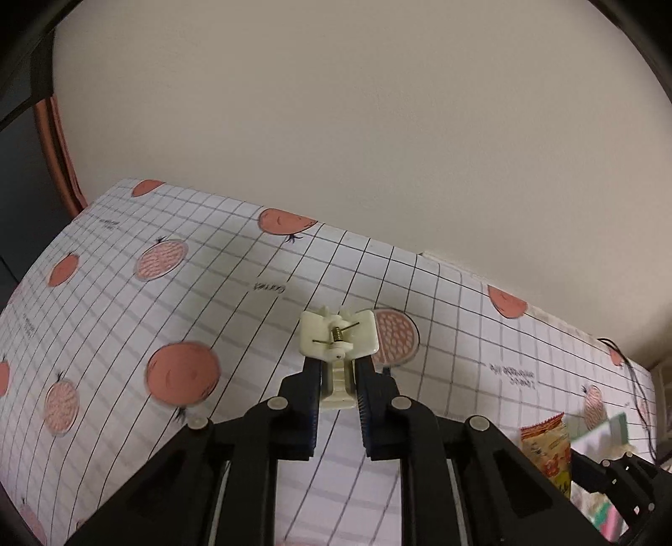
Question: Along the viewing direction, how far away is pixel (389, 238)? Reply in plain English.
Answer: The camera is separated from pixel (389, 238) by 308 mm.

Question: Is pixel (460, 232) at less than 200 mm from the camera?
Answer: nope

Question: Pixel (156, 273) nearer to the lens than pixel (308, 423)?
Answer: nope

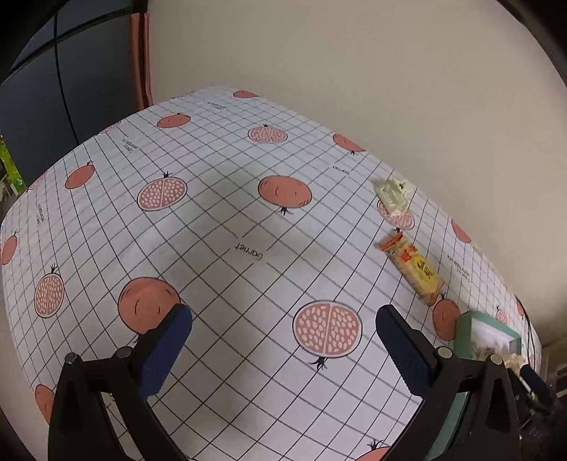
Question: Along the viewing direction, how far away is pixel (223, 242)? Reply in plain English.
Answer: The camera is separated from pixel (223, 242) by 231 mm.

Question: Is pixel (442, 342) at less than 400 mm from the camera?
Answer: yep

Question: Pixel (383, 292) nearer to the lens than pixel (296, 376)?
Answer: nope

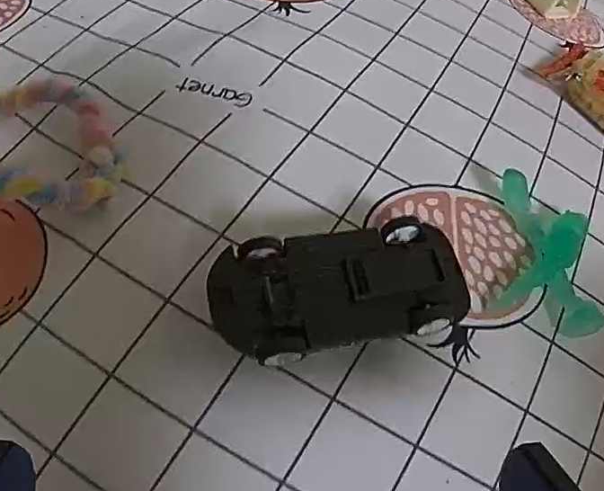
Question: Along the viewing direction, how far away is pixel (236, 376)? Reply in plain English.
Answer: The camera is separated from pixel (236, 376) by 159 mm.

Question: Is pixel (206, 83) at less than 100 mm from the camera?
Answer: nope

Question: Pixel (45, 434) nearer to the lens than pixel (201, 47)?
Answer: yep

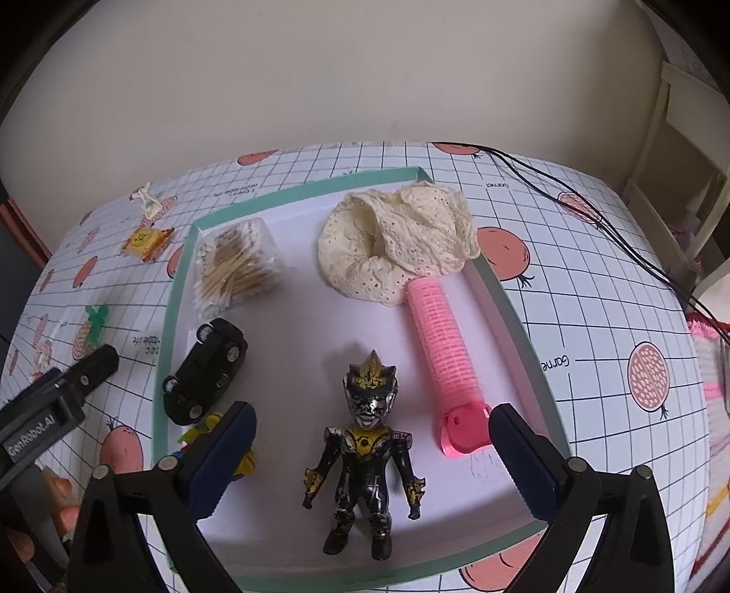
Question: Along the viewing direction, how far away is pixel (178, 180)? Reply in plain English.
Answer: The camera is separated from pixel (178, 180) by 359 mm.

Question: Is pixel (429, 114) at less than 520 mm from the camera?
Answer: yep

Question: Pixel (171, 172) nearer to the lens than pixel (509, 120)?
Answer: nope

